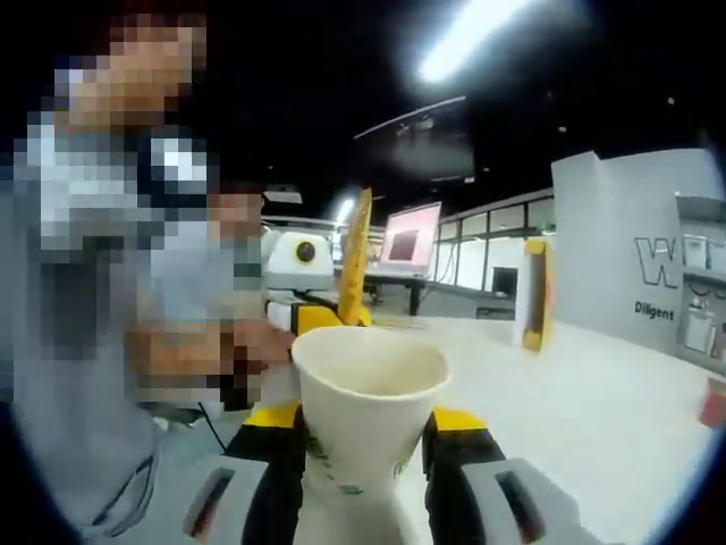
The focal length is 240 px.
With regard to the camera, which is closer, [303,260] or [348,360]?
[348,360]

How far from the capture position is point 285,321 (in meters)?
0.195

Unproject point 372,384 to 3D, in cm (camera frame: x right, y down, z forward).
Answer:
(0.3, 4.6, 11.5)

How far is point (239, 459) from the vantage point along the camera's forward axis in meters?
0.054

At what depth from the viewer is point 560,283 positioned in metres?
2.139

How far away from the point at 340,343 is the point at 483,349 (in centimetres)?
40.5

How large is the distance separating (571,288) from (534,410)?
282.7 centimetres

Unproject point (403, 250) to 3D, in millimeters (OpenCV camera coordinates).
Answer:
(138, -160, 875)

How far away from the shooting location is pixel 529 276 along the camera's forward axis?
0.438 metres

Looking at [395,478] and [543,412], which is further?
[543,412]

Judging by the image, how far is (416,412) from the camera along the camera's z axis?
0.072m

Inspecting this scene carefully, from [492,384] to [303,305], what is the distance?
25.6 centimetres

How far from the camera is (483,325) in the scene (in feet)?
2.210

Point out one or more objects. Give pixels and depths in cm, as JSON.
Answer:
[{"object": "cup", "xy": [370, 400], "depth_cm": 6.5}, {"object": "yellow pouch", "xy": [354, 260], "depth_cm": 15.0}]

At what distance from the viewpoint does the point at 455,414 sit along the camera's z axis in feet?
0.297

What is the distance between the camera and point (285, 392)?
0.220 meters

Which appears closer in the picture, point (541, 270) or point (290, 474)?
point (290, 474)

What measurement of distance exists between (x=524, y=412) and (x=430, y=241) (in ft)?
2.087
